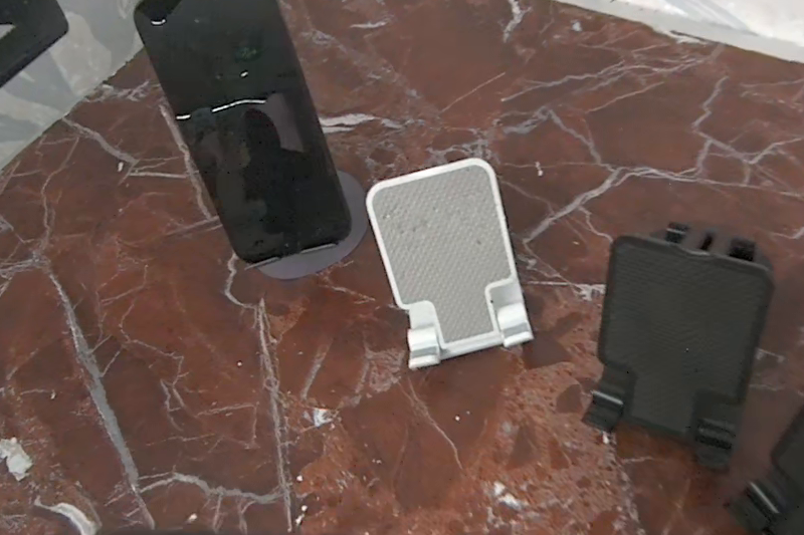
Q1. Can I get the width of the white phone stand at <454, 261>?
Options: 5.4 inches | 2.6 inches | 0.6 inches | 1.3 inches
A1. 2.6 inches

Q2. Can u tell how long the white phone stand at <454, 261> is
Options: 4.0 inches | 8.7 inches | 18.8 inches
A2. 4.0 inches

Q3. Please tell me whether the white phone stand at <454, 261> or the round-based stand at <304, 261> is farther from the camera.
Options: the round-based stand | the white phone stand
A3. the round-based stand

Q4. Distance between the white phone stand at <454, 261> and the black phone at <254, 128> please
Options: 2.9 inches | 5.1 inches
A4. 5.1 inches

